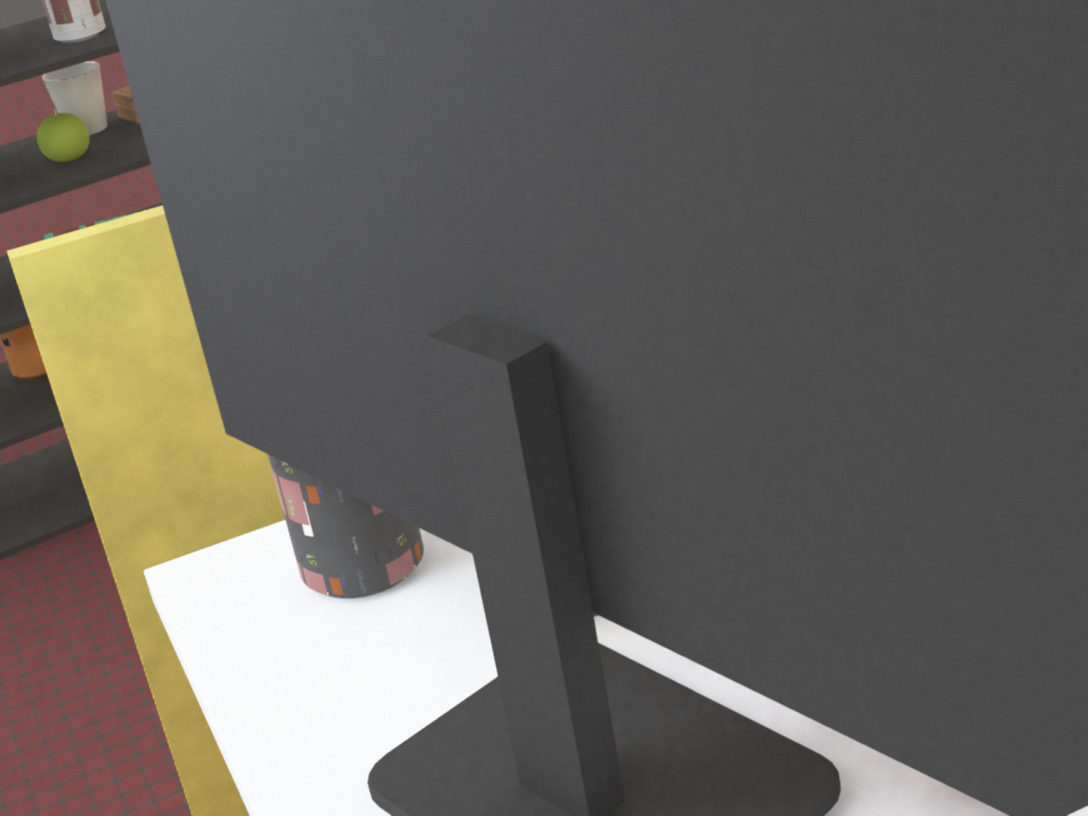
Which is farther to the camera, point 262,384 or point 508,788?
point 262,384

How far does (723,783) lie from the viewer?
0.90m

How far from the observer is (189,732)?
5.041ft

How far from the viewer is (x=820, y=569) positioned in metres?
0.70

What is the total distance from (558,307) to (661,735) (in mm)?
294

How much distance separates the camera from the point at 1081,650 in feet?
2.00

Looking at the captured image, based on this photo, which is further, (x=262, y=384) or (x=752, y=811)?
(x=262, y=384)

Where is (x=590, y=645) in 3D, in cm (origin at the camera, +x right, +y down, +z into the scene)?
(2.3, 11.6, 84.2)

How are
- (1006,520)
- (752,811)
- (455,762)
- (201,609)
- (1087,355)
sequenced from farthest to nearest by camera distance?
(201,609)
(455,762)
(752,811)
(1006,520)
(1087,355)

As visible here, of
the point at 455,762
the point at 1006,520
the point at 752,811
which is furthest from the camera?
the point at 455,762

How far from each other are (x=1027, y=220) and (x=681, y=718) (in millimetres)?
468

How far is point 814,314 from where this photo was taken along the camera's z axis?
2.087ft

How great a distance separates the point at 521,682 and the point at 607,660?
0.14 m

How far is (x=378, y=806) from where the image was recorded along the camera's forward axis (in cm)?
93.2

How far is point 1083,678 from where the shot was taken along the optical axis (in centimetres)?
61.6

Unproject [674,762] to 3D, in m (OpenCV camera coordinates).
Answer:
(0.069, 0.189, 0.915)

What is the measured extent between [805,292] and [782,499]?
101 mm

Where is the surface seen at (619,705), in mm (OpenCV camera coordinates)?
(42, 167, 964)

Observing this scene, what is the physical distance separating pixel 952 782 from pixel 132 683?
1.76 meters

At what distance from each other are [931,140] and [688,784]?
1.456 ft

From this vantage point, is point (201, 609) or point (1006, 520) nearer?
point (1006, 520)

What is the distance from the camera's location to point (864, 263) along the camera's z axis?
0.61 metres

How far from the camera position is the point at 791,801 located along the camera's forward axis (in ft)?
2.87
